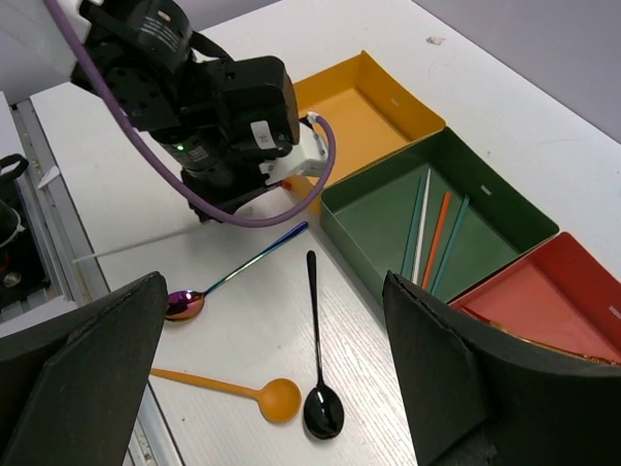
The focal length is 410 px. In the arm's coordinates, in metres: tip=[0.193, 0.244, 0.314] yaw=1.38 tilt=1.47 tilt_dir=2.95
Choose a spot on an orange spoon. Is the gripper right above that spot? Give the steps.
Orange spoon: pixel (278, 398)
Spot straight below the gripper: (292, 419)
Gap right in the picture ≈ -0.014 m
Gap up in the picture ≈ 0.019 m
Picture right, in the arm's axes = (cos(yaw), sin(yaw)) = (cos(1.38), sin(1.38)) = (0.190, 0.982)
Picture up, in the arm's axes = (-sin(yaw), cos(yaw)) = (-0.982, 0.190)
Move = gap right × picture right + gap up × picture up = -0.014 × (0.190, 0.982) + 0.019 × (-0.982, 0.190) = (-0.021, -0.010) m
Target = tip + move = (0.193, 0.244) + (-0.021, -0.010) = (0.172, 0.234) m
Distance to move = √((-0.021)² + (-0.010)²) = 0.023 m
Lined up (within 0.02 m)? 0.023 ≥ 0.02, so no
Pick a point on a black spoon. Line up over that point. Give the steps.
Black spoon: pixel (322, 410)
Spot straight below the gripper: (292, 419)
Gap right in the picture ≈ 0.029 m
Gap up in the picture ≈ 0.006 m
Picture right, in the arm's axes = (cos(yaw), sin(yaw)) = (cos(1.38), sin(1.38)) = (0.190, 0.982)
Picture up, in the arm's axes = (-sin(yaw), cos(yaw)) = (-0.982, 0.190)
Move = gap right × picture right + gap up × picture up = 0.029 × (0.190, 0.982) + 0.006 × (-0.982, 0.190) = (0.000, 0.030) m
Target = tip + move = (0.193, 0.244) + (0.000, 0.030) = (0.193, 0.274) m
Distance to move = √(0.000² + 0.030²) = 0.030 m
Lined up already (within 0.02 m)? 0.030 ≥ 0.02, so no
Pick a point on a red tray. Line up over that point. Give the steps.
Red tray: pixel (555, 298)
Spot straight below the gripper: (292, 419)
Gap right in the picture ≈ 0.301 m
Gap up in the picture ≈ 0.126 m
Picture right, in the arm's axes = (cos(yaw), sin(yaw)) = (cos(1.38), sin(1.38)) = (0.190, 0.982)
Picture up, in the arm's axes = (-sin(yaw), cos(yaw)) = (-0.982, 0.190)
Move = gap right × picture right + gap up × picture up = 0.301 × (0.190, 0.982) + 0.126 × (-0.982, 0.190) = (-0.067, 0.320) m
Target = tip + move = (0.193, 0.244) + (-0.067, 0.320) = (0.126, 0.564) m
Distance to move = √((-0.067)² + 0.320²) = 0.327 m
Lined up already (within 0.02 m)? 0.327 ≥ 0.02, so no
